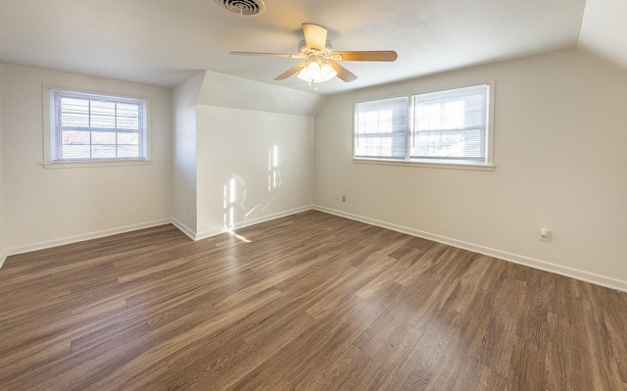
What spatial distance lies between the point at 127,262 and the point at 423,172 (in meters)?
4.07

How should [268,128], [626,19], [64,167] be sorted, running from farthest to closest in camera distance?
[268,128]
[64,167]
[626,19]

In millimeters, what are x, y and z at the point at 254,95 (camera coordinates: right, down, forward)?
(-925, -1560, 4180)

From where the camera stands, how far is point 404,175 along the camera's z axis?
4207 mm

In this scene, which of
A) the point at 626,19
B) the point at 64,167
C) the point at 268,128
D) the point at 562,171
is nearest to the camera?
the point at 626,19

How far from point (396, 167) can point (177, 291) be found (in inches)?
135

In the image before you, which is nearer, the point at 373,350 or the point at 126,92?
the point at 373,350

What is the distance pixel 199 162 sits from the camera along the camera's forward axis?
3906 mm

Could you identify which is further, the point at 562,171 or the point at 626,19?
the point at 562,171

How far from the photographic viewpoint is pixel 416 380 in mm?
1583

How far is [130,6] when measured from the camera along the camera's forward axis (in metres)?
1.92

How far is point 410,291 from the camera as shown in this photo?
2562 millimetres

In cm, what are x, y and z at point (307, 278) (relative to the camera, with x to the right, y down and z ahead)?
(-7, 87, 279)

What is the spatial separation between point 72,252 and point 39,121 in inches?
67.8

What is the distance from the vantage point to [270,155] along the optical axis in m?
4.90

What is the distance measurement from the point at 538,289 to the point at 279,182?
13.0 ft

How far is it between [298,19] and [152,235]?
143 inches

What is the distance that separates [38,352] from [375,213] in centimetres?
415

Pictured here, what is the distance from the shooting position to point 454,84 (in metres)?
3.54

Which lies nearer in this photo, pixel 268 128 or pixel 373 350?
pixel 373 350

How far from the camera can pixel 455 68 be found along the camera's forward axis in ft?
11.1

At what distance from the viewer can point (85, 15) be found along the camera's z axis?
2.04m

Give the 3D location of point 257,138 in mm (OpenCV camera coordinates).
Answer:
(-976, -985, 4641)
